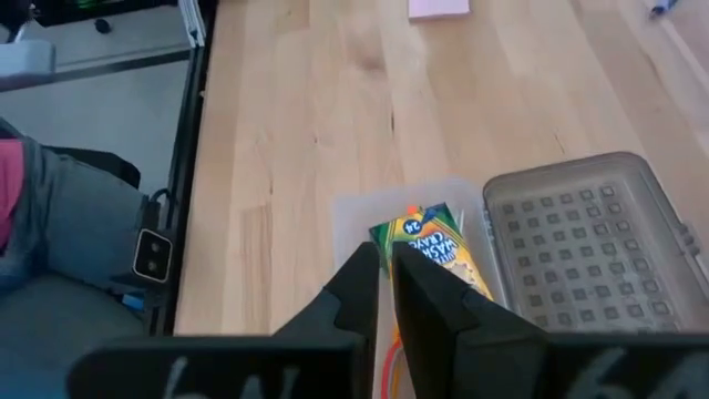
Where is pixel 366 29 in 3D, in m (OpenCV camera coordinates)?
(0.019, -0.230, 0.483)

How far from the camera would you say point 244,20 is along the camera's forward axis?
1.731 feet

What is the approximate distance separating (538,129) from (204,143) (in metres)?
0.38

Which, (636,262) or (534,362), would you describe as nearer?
(534,362)

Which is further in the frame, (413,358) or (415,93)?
(415,93)

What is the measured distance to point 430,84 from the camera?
428 mm

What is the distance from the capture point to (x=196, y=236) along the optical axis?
38.3 centimetres

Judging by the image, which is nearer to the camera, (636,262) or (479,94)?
(636,262)

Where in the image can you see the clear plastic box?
[360, 216]

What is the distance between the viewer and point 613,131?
1.211 feet

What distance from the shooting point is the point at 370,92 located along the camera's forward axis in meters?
0.43

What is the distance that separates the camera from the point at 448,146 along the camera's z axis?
38.7 cm

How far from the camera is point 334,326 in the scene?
6.0 centimetres

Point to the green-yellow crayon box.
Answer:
[435,246]

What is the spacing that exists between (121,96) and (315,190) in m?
1.56

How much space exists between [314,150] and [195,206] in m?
0.14

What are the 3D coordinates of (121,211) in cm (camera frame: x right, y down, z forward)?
(-22.1, 1.0, 34.5)

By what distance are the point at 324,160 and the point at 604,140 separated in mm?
292

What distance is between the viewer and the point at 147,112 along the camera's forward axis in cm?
147.6
